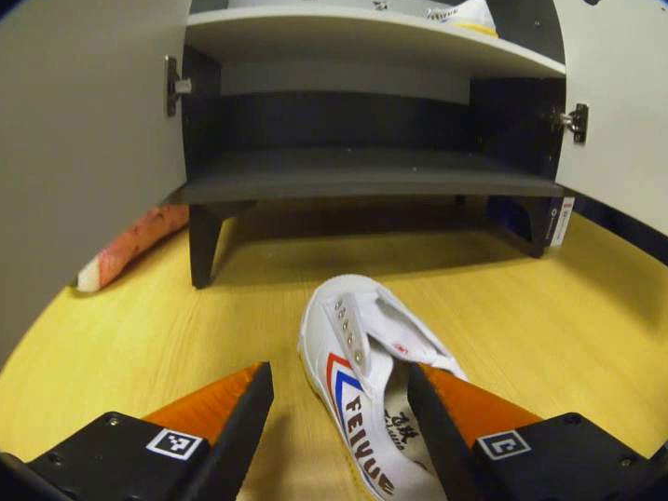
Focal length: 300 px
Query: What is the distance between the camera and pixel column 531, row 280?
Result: approximately 316 mm
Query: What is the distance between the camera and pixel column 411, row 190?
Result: approximately 261 mm
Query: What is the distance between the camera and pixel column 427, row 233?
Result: approximately 437 mm
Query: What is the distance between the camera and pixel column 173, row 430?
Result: approximately 71 mm
